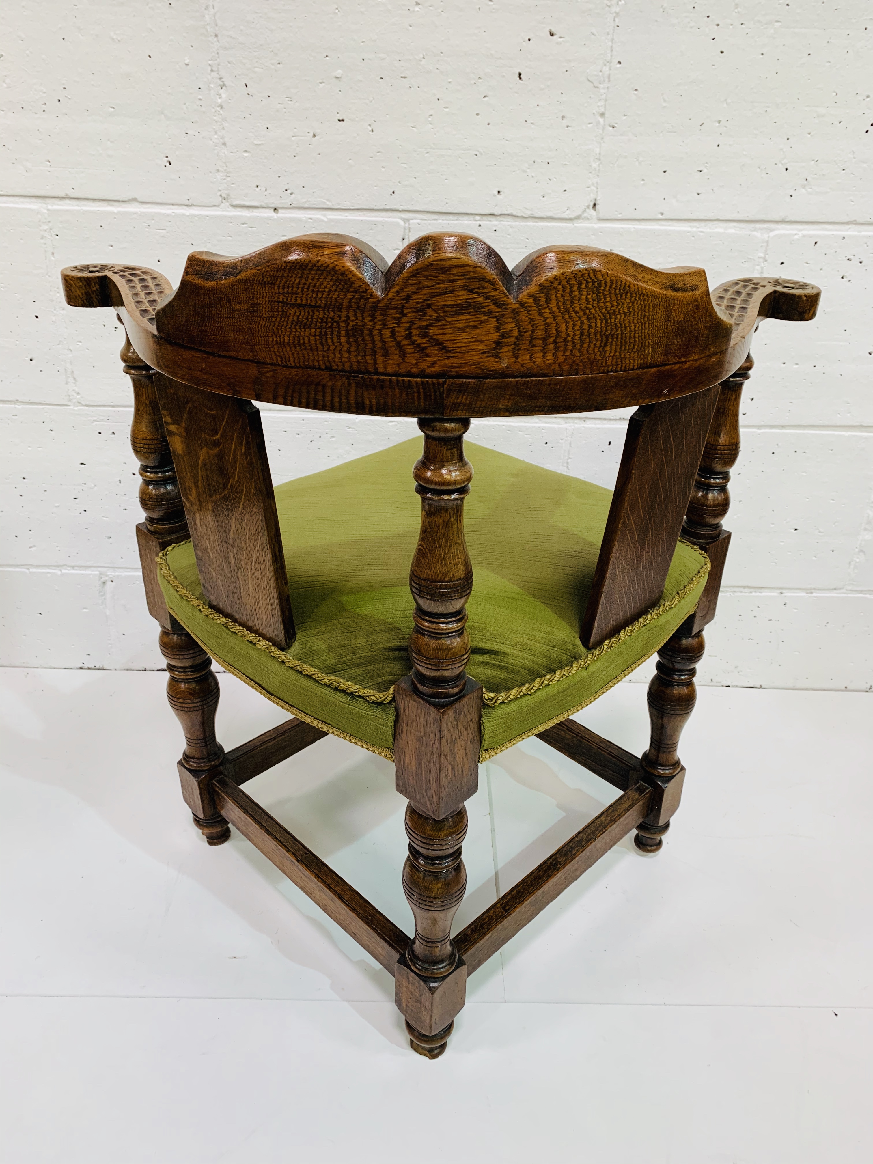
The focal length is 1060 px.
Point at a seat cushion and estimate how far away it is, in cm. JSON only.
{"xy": [377, 602], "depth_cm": 115.2}
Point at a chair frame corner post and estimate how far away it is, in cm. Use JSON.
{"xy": [437, 740], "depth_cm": 103.4}
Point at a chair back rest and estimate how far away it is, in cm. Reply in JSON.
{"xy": [430, 373], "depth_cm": 84.5}
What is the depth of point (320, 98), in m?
1.585
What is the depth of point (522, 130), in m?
1.610
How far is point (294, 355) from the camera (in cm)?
87.2
